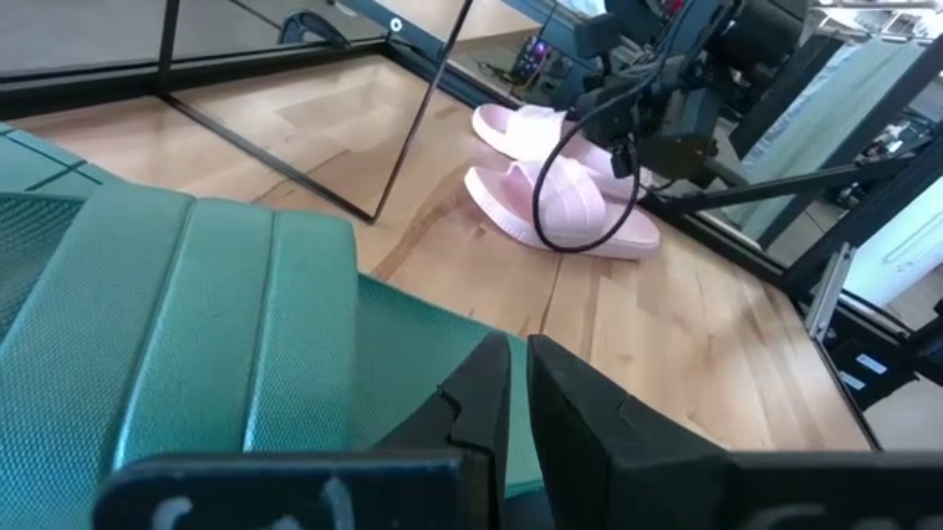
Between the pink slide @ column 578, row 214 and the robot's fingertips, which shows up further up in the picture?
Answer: The pink slide @ column 578, row 214 is further up in the picture.
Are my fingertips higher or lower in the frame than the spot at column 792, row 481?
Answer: The fingertips are higher in the frame.
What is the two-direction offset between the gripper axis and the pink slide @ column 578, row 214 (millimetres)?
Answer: Move 90 millimetres to the right and 53 millimetres down.
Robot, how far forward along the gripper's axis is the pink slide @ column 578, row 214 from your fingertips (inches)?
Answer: 14.3 inches along the approach axis.
